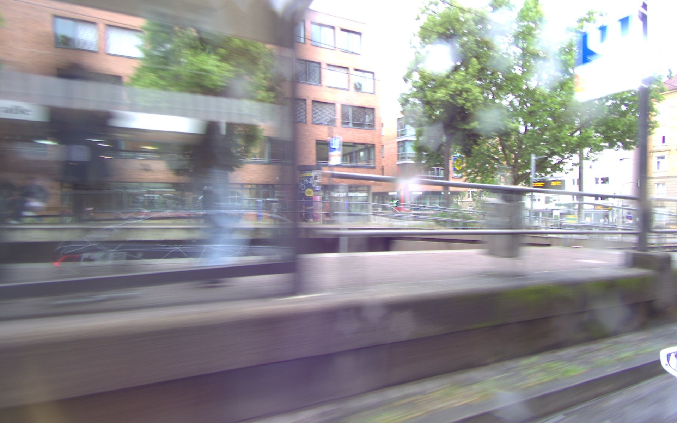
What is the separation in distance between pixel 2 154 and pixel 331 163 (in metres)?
11.7

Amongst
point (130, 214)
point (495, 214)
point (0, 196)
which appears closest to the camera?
point (130, 214)

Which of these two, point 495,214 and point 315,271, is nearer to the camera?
point 495,214

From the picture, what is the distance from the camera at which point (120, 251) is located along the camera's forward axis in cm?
235

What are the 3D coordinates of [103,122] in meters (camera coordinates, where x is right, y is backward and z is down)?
(-1.50, -2.19, -0.56)

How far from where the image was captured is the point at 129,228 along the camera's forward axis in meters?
2.15

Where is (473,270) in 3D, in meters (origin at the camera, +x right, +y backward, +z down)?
(1.67, -4.37, 0.68)

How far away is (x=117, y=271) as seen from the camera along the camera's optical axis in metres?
2.35

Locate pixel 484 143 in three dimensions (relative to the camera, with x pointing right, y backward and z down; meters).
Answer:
(13.88, -33.55, -6.58)

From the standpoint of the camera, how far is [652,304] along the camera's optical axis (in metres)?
4.33

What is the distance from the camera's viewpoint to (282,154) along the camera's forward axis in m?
2.42

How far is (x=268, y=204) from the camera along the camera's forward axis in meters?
2.92

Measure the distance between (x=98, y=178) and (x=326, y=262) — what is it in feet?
9.80

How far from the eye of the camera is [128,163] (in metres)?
2.23

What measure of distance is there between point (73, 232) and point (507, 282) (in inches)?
146

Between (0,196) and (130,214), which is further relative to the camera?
(0,196)

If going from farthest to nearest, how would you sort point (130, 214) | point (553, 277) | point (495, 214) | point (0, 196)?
1. point (553, 277)
2. point (495, 214)
3. point (0, 196)
4. point (130, 214)

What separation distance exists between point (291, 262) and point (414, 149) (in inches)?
942

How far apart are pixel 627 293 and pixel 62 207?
220 inches

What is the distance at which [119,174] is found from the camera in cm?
227

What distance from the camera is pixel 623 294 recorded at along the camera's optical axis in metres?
4.05

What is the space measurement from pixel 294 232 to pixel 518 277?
8.15 ft

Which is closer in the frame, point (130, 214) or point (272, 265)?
point (130, 214)
